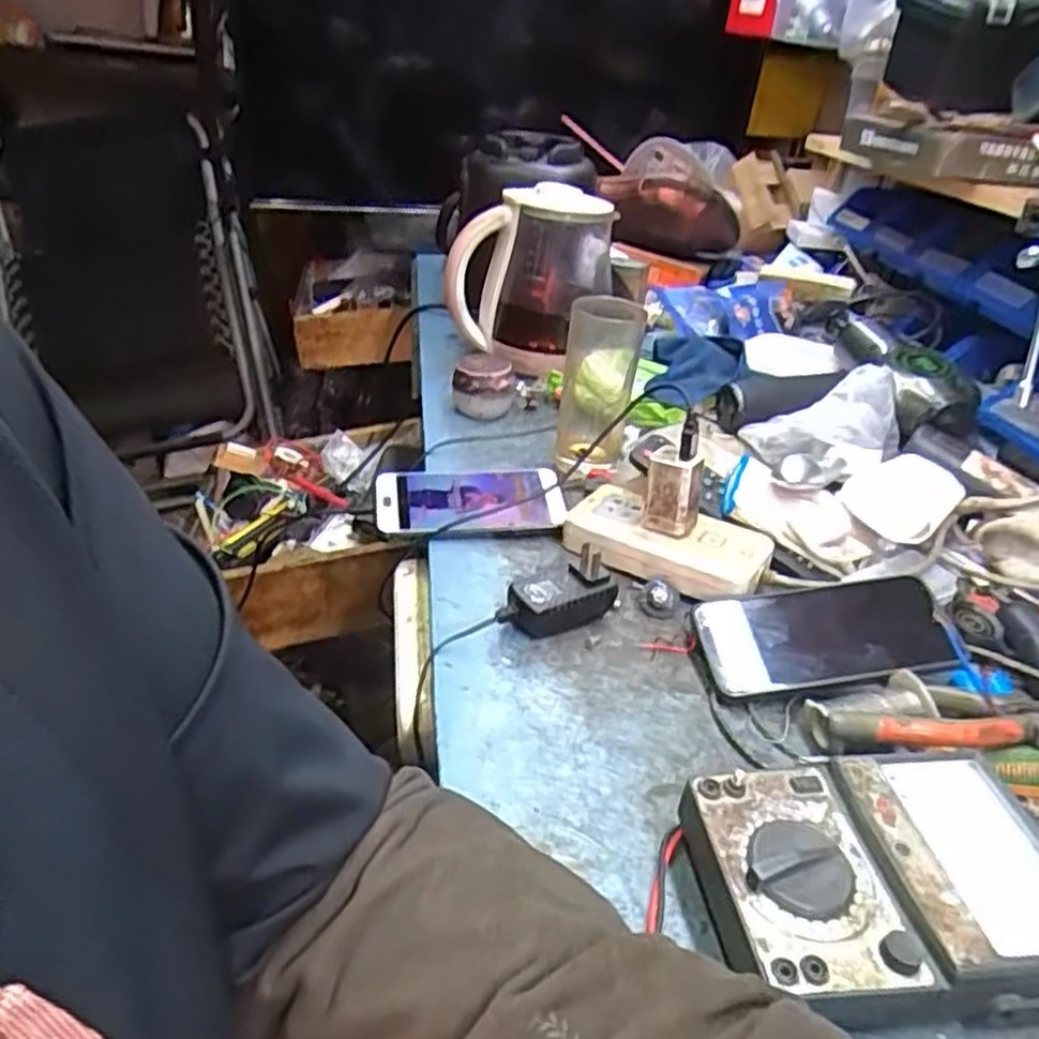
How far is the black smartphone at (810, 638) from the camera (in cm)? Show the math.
Edge pixels: (701, 655), (940, 619)
True size across the line of sight ≈ 15.9 cm
Size in pixels = sqrt((940 - 701)^2 + (655 - 619)^2) = 242 px
Focal length ≈ 800 px
Depth = focal length * true size / size in pixels = 800 * 15.9 / 242 = 52.6 cm
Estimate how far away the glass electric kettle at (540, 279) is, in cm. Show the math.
Edge pixels: (540, 182), (539, 377)
True size across the line of sight ≈ 22.3 cm
Size in pixels = sqrt((540 - 539)^2 + (377 - 182)^2) = 195 px
Depth = focal length * true size / size in pixels = 800 * 22.3 / 195 = 91.5 cm
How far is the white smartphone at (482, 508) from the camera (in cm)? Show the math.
Edge pixels: (374, 506), (565, 500)
True size across the line of sight ≈ 15.5 cm
Size in pixels = sqrt((565 - 374)^2 + (506 - 500)^2) = 191 px
Depth = focal length * true size / size in pixels = 800 * 15.5 / 191 = 64.9 cm
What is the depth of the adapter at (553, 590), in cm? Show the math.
Edge pixels: (500, 621), (606, 569)
True size across the line of sight ≈ 8.0 cm
Size in pixels = sqrt((606 - 500)^2 + (621 - 569)^2) = 118 px
Depth = focal length * true size / size in pixels = 800 * 8.0 / 118 = 54.2 cm
